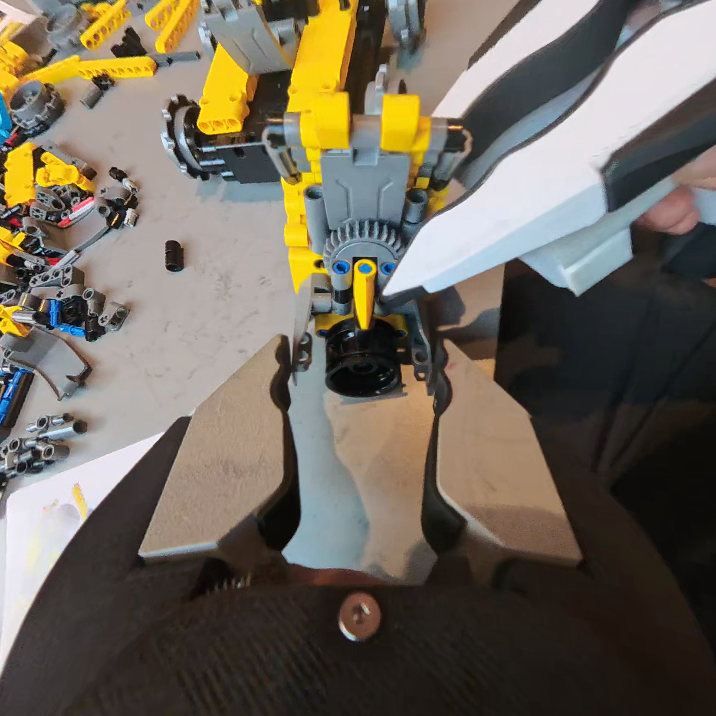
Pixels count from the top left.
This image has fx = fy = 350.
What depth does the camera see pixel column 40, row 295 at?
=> Its depth is about 0.215 m.
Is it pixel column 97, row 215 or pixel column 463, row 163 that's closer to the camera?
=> The nearer one is pixel column 463, row 163.
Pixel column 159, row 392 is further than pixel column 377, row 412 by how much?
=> It's 0.030 m farther away.
